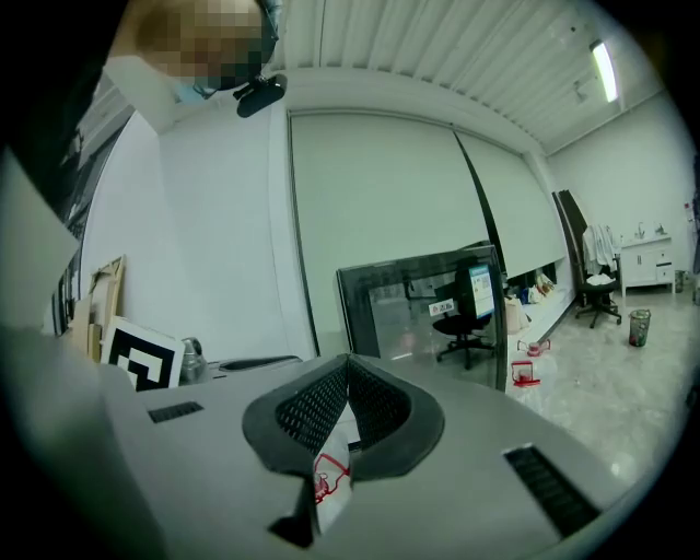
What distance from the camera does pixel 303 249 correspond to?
39.47 inches

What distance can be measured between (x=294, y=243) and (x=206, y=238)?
0.537 m

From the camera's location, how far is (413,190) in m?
1.211

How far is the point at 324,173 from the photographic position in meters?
1.090

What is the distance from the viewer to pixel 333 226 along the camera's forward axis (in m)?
1.056

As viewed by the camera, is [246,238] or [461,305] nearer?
[461,305]

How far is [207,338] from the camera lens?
71.3 centimetres

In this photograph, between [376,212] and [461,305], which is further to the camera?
[376,212]

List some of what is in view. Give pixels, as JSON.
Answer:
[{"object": "glass door", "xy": [421, 307]}]

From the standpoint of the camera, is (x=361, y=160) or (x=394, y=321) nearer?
(x=394, y=321)

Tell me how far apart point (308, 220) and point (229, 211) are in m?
0.496

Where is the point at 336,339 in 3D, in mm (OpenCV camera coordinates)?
(-89, 387, 971)

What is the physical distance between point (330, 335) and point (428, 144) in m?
1.951

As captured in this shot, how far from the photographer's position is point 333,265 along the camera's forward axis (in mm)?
1027

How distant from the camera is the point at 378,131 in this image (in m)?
1.229

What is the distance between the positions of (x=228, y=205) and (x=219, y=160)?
40.6 cm

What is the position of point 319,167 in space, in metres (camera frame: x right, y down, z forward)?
(-0.231, -0.812, 1.090)

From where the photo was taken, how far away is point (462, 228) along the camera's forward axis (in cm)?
127.2
